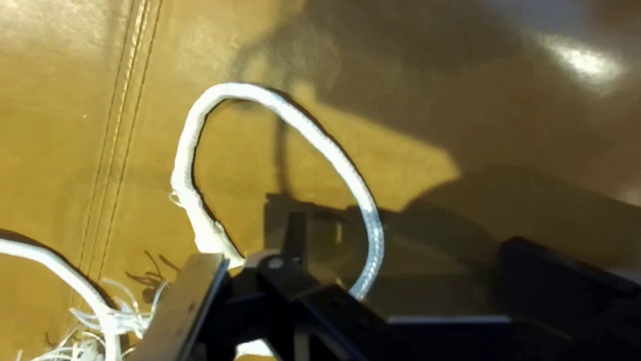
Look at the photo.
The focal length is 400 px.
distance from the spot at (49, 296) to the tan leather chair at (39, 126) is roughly 3.4 inches
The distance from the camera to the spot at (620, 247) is 6.0 inches.
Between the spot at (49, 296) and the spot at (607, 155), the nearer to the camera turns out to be the spot at (607, 155).
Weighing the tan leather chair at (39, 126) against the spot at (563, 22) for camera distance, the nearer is the spot at (563, 22).
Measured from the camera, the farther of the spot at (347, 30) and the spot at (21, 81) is the spot at (21, 81).
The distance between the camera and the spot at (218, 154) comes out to 7.0 inches.
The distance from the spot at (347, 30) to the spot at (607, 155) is 4.3 inches.
